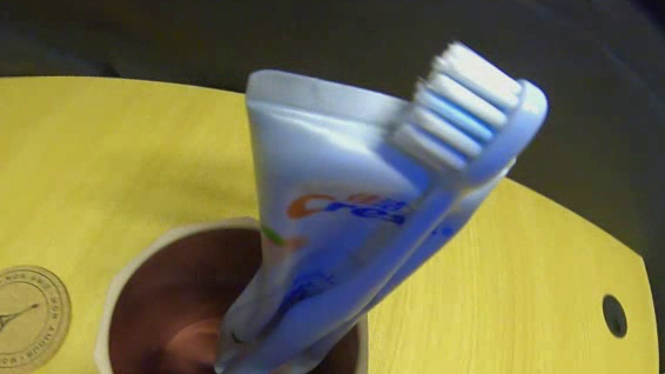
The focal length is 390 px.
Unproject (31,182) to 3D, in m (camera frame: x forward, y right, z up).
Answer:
(0.256, -0.256, 0.021)

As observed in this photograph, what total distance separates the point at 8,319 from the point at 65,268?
0.059 m

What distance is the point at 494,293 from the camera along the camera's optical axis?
0.941 feet

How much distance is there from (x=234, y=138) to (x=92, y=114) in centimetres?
16.0

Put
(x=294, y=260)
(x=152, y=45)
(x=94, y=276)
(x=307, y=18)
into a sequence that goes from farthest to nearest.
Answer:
(x=152, y=45) → (x=307, y=18) → (x=94, y=276) → (x=294, y=260)

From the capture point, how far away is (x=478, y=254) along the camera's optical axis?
0.312 meters

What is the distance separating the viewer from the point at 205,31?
0.307 metres

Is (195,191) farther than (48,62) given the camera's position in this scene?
No

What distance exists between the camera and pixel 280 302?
3.31 inches

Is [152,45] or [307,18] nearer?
[307,18]

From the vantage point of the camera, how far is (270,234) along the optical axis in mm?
73

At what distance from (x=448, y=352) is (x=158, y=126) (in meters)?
0.333

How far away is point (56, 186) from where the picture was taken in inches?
10.22

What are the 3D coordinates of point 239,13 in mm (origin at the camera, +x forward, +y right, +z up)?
(286, -60, 171)

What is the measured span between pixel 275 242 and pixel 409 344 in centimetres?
20.1

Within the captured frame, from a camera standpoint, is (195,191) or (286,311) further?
(195,191)

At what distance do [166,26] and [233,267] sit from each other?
0.298 meters

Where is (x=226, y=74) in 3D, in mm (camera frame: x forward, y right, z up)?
(363, -96, 133)

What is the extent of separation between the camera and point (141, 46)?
330 mm

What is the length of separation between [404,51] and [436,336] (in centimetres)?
24.7

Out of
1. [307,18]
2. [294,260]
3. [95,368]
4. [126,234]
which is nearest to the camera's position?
[294,260]

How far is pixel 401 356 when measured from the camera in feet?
0.738

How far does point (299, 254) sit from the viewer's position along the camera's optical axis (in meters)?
0.075
